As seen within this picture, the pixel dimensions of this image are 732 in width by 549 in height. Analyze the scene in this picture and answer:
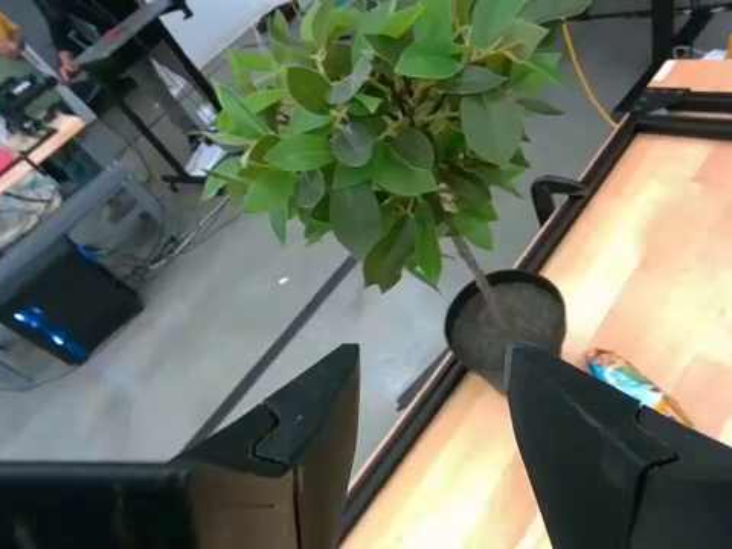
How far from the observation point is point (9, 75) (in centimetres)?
308.4

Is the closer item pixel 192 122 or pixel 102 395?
pixel 102 395

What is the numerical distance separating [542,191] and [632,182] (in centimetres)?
12.0

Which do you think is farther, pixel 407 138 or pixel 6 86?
pixel 6 86

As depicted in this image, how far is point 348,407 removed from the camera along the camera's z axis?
86 mm

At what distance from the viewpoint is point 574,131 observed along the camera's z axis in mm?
2376

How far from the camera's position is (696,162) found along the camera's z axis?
0.644m

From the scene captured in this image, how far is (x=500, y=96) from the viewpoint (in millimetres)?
232

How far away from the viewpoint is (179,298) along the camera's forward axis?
315.7 cm

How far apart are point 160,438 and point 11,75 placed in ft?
7.995

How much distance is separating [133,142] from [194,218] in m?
0.708

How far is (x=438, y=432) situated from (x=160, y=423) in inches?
89.71

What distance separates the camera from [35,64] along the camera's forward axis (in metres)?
3.156

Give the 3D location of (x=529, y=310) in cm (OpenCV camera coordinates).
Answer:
(16.9, 3.7, 50.2)

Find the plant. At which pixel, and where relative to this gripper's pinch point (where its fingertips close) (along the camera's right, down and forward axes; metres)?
[378,124], offset (-0.007, -0.096, 0.140)

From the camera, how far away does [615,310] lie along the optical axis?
1.833 ft

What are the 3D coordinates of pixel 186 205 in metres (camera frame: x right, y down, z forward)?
(-1.367, -0.530, 3.821)
